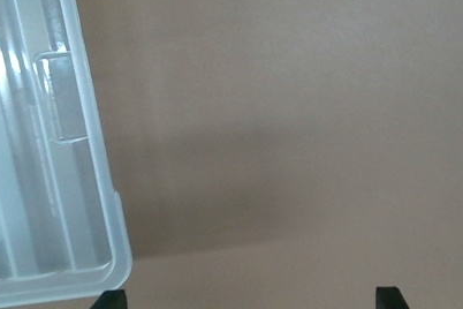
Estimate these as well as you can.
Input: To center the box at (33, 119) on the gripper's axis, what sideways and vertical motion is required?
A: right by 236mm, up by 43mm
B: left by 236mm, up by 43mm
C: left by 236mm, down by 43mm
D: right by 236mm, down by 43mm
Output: B
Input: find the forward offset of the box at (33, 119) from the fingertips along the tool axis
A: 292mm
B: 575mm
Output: A
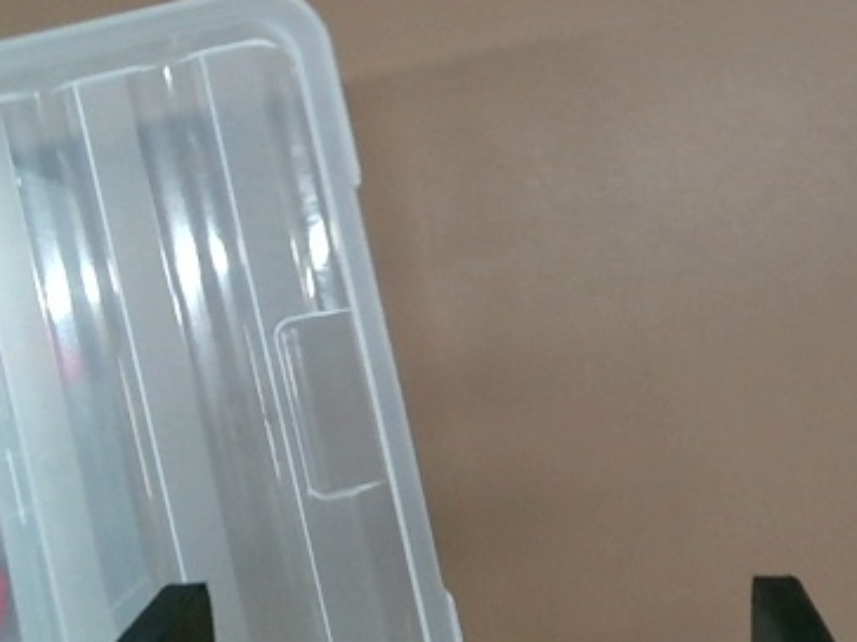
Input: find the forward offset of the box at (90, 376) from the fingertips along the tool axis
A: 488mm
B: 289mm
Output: B
